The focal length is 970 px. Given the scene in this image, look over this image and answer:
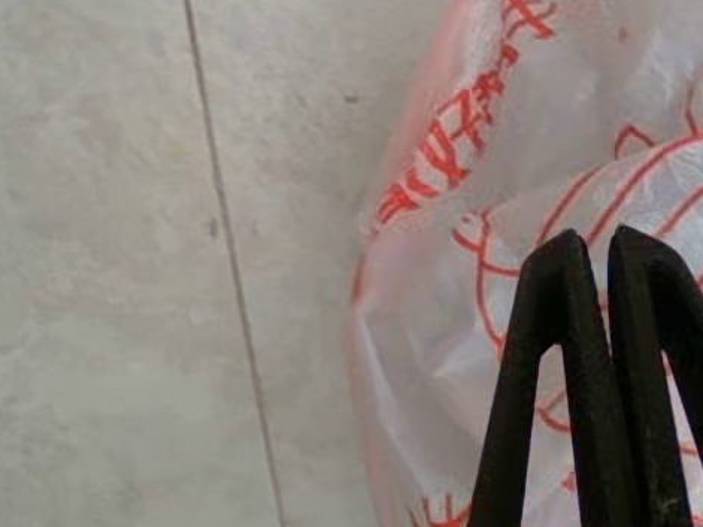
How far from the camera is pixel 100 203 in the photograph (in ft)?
1.819

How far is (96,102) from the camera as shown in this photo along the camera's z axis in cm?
54.8

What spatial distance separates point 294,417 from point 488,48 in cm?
26.4

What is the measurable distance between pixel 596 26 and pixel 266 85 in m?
0.264

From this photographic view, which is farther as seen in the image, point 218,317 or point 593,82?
point 218,317

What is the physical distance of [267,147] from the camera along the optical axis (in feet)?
1.795

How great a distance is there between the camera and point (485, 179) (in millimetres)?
338

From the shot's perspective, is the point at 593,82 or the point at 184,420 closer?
the point at 593,82

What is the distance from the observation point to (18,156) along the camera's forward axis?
1.823 ft

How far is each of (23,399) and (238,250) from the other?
137 mm

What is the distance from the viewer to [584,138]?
299 millimetres

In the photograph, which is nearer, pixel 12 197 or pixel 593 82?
pixel 593 82

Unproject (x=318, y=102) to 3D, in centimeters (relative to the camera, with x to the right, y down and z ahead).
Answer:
(-1.6, -8.7, 54.3)

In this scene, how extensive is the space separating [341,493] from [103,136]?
9.06 inches

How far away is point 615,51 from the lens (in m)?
0.294

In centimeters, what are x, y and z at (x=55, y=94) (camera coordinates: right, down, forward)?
(-15.1, -8.8, 54.7)

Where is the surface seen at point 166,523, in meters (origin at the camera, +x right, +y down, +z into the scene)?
(-0.098, 0.140, 0.545)

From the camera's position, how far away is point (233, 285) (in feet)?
1.807

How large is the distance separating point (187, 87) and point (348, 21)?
0.092m

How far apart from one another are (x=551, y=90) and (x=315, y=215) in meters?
0.247

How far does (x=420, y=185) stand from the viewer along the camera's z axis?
0.356 m
